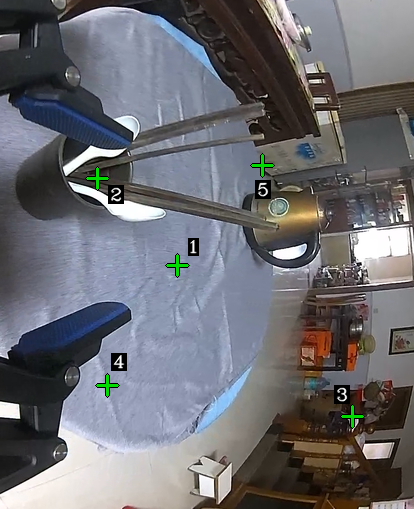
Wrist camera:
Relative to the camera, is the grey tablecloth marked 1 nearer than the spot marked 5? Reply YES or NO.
YES
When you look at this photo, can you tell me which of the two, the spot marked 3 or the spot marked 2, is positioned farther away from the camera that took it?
spot marked 3
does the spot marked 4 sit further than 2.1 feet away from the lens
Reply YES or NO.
NO
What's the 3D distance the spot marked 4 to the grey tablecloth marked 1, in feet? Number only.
0.7
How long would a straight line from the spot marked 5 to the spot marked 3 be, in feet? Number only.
9.3
